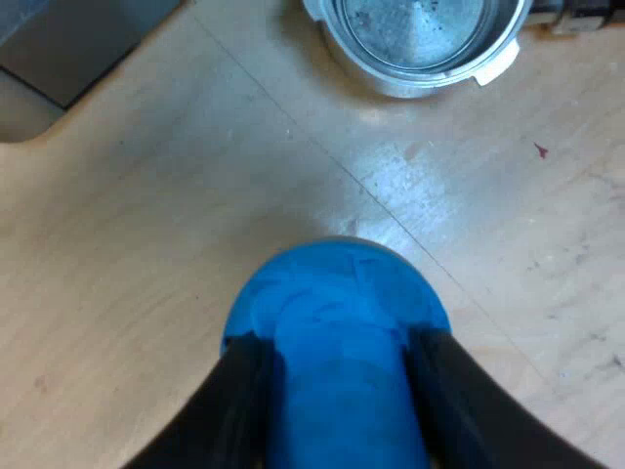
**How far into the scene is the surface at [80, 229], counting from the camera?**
0.199 m

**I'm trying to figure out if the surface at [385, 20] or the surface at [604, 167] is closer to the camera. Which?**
the surface at [385, 20]

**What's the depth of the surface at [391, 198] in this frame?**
0.206 m

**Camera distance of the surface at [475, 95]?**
0.206 m

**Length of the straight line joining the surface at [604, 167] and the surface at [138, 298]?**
0.169 m

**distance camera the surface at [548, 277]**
0.213 m

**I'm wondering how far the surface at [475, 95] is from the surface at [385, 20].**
0.044 m

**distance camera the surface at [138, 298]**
0.202 m

